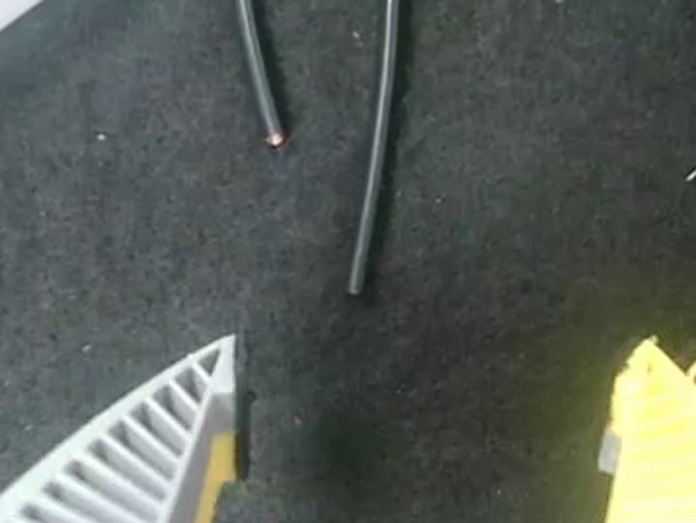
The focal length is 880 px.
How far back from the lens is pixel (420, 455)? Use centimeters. Around 14.2 cm.
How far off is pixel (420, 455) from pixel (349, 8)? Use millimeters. Around 74 mm.
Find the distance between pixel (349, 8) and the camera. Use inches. Around 5.8 in.
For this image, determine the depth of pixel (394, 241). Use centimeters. Around 14.4 cm.
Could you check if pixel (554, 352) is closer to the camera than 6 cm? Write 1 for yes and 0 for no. 0
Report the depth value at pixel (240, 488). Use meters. Around 0.144 m.
